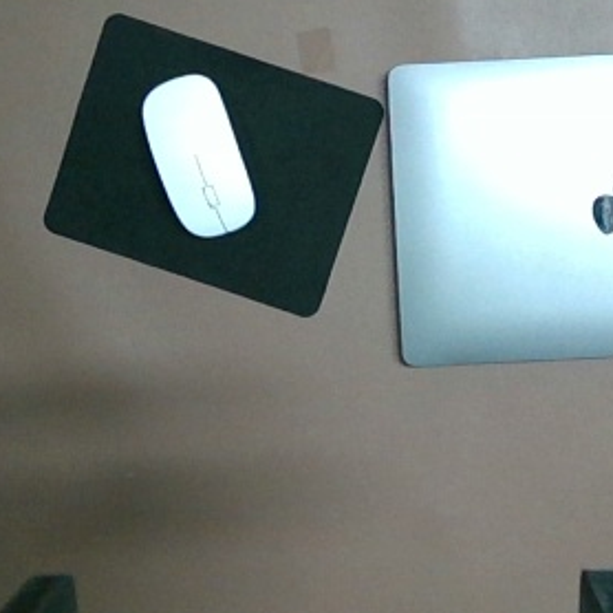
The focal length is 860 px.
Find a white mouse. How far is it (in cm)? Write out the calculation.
Location: (190, 135)
Opposite edges: (170, 79), (224, 233)
Apparent size = √((224 − 170)² + (233 − 79)²) = 163 px
Real size ≈ 11.2 cm
Distance = focal length × real size ÷ apparent size = 860 × 11.2 ÷ 163 = 59.1 cm
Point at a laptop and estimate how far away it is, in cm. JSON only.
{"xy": [596, 203], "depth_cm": 59.7}
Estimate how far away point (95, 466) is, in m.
0.626
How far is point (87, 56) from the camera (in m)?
0.603
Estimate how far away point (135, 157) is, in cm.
60.8
